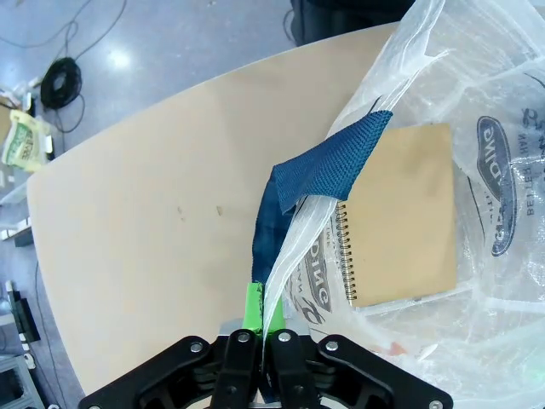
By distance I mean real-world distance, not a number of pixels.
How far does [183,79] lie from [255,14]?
52.0 centimetres

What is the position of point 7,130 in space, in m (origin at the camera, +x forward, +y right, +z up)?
(1.410, -1.636, 0.506)

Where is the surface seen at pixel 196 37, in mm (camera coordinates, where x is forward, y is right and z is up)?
(1441, -372, 921)

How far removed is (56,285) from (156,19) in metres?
1.66

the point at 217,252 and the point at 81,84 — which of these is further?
the point at 81,84

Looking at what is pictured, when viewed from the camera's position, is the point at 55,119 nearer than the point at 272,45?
No

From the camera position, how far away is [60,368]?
5.063 feet

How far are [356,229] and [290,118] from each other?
191 millimetres

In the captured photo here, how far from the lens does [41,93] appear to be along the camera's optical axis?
62.19 inches

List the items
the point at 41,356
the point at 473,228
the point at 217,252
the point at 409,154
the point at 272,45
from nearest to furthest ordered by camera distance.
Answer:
the point at 409,154
the point at 473,228
the point at 217,252
the point at 272,45
the point at 41,356

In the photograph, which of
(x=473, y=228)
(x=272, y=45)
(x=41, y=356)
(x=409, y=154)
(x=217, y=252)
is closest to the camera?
(x=409, y=154)

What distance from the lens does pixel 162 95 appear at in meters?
1.45

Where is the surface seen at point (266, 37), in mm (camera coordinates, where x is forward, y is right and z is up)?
(1383, -1, 866)

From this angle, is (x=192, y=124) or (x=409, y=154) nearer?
(x=409, y=154)

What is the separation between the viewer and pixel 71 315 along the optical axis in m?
0.44

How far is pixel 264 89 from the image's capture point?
414 millimetres

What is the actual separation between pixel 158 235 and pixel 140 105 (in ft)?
4.29

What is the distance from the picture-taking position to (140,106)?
1.47m

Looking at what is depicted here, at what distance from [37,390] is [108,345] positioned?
2169 millimetres

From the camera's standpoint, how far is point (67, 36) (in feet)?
5.28

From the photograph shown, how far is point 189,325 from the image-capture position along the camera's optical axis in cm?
41.3

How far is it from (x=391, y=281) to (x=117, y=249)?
1.249 ft

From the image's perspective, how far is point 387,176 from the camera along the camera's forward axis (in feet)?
0.94
